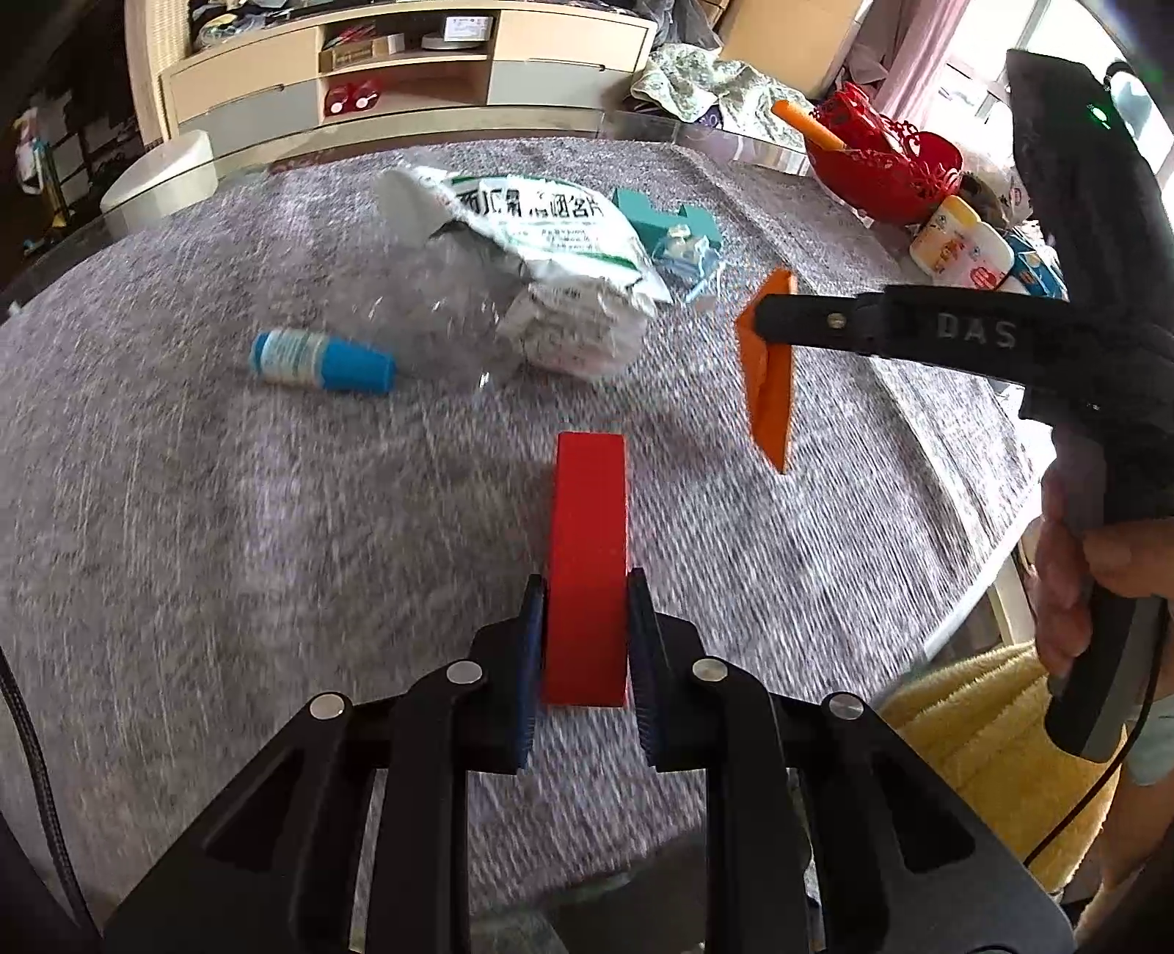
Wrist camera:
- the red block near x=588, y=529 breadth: 0.020 m.
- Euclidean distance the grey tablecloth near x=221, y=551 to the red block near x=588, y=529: 0.119 m.
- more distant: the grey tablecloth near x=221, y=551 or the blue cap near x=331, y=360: The blue cap.
